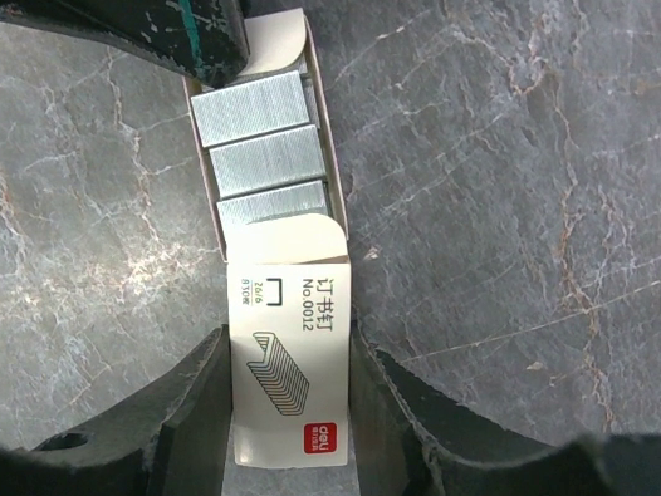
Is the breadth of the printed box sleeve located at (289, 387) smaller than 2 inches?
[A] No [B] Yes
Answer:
[B] Yes
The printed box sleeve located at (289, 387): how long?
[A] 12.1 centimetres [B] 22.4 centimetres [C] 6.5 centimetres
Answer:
[C] 6.5 centimetres
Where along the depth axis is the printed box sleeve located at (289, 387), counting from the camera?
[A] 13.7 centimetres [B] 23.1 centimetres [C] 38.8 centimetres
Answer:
[A] 13.7 centimetres
